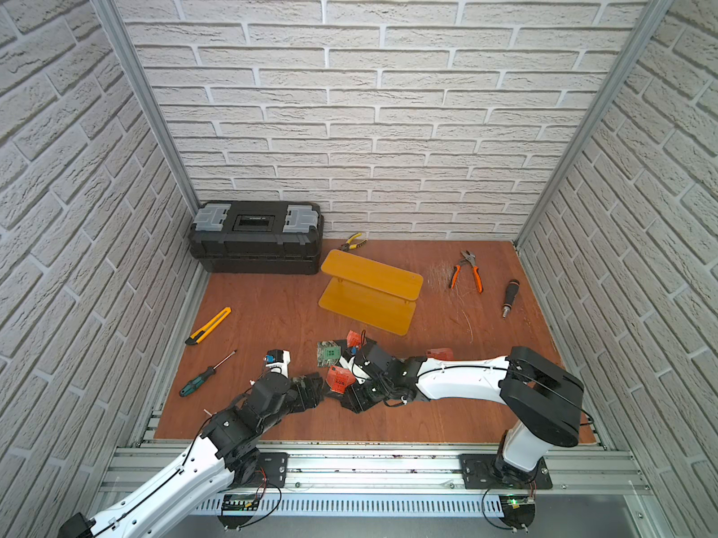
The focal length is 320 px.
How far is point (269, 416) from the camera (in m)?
0.633
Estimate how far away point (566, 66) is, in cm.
80.9
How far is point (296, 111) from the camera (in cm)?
89.8
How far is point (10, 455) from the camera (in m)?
0.533
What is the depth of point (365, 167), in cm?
103.6
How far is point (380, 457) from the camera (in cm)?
78.7
